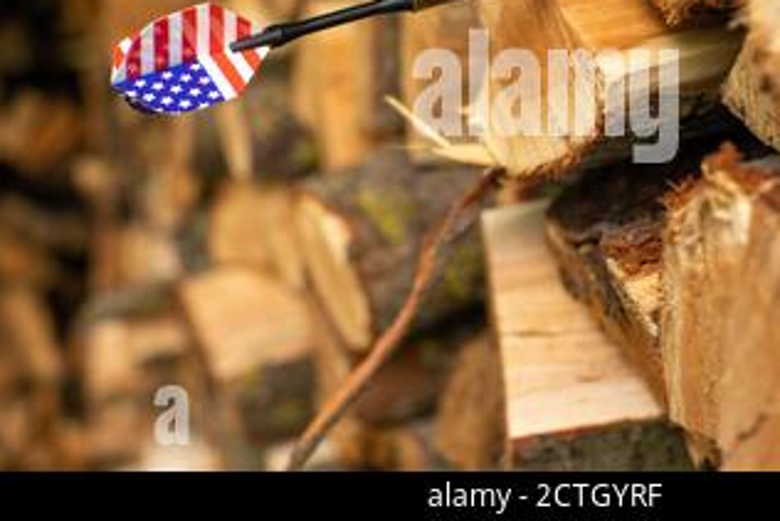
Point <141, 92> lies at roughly 57 cm from the camera.
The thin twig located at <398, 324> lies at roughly 66 cm from the camera.
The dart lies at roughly 56 cm from the camera.
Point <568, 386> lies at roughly 64 cm from the camera.
